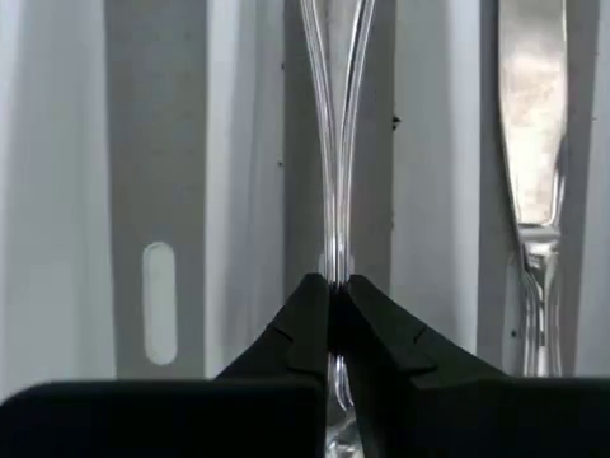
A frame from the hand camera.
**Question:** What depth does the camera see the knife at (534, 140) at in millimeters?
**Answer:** Around 121 mm

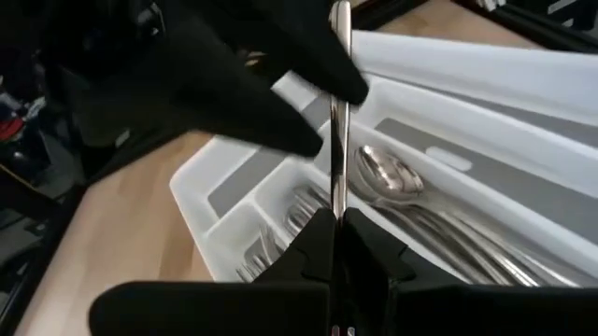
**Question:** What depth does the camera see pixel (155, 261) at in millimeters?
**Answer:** Around 365 mm

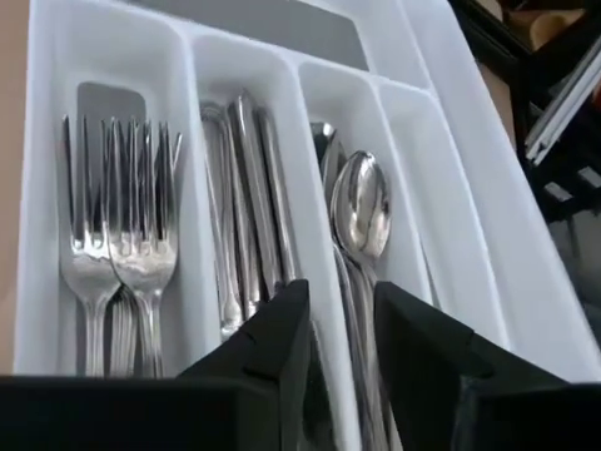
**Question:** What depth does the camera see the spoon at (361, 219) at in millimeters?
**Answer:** Around 219 mm

